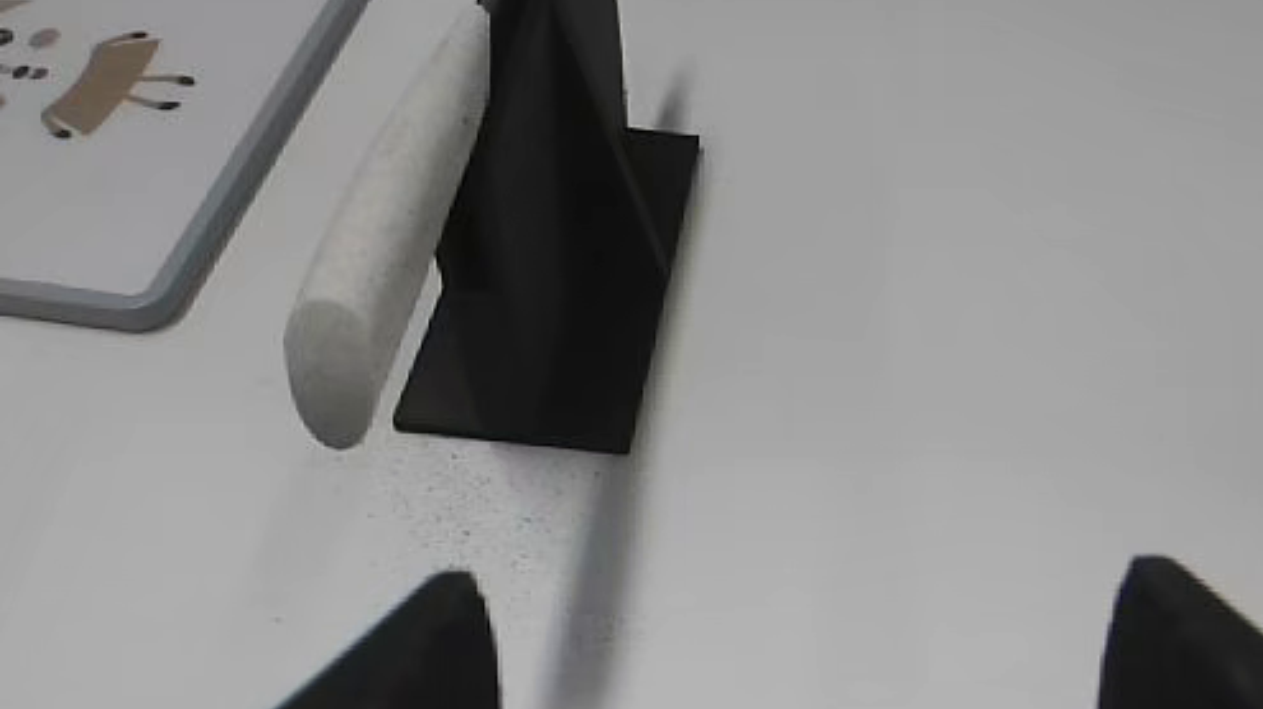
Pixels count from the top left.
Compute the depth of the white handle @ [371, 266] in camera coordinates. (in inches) Somewhere near 10.2in.
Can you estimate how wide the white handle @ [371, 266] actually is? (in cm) Somewhere near 2.1cm.
